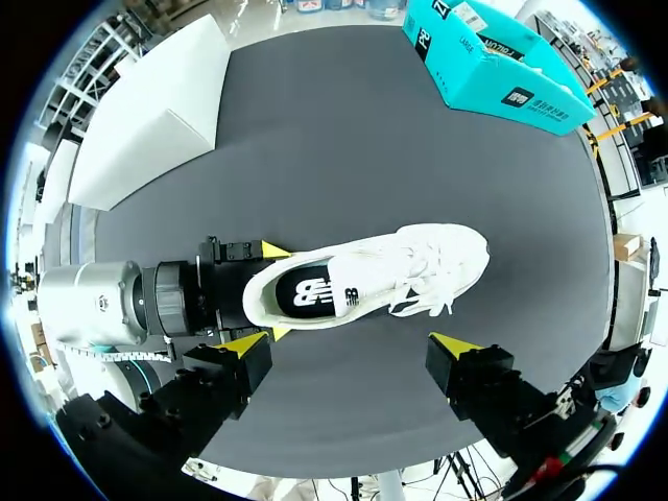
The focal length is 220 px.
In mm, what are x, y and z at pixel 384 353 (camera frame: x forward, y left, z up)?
(286, -49, -136)

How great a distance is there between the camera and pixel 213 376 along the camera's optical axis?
0.060 metres

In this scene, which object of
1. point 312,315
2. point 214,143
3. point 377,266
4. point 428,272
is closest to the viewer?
point 377,266

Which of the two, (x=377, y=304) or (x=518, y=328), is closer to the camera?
(x=377, y=304)

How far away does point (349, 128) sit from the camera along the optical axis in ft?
0.938

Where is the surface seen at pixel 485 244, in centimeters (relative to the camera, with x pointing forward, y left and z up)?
(23.6, -17.0, 1.5)

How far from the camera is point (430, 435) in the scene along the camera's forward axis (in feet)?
0.945

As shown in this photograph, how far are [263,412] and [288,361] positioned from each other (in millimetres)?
127

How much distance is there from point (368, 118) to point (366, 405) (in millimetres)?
443

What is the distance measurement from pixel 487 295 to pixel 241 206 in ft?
1.295

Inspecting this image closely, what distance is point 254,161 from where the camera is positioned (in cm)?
28.2

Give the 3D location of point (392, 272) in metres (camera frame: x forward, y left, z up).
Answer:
(0.195, -0.039, -0.014)

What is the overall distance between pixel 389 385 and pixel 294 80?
52.5 centimetres

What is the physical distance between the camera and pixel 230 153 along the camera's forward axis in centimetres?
28.1

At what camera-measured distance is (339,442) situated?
0.284 meters

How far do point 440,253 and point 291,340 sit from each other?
0.735 feet

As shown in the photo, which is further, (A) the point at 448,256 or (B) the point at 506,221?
(B) the point at 506,221

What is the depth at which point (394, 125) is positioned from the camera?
0.288m

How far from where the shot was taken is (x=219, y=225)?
0.280 m

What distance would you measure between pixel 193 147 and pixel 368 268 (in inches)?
12.87

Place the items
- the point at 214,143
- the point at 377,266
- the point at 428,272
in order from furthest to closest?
the point at 214,143 > the point at 428,272 > the point at 377,266

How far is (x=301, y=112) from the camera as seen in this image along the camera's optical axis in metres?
0.284

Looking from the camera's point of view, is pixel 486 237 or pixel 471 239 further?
pixel 486 237
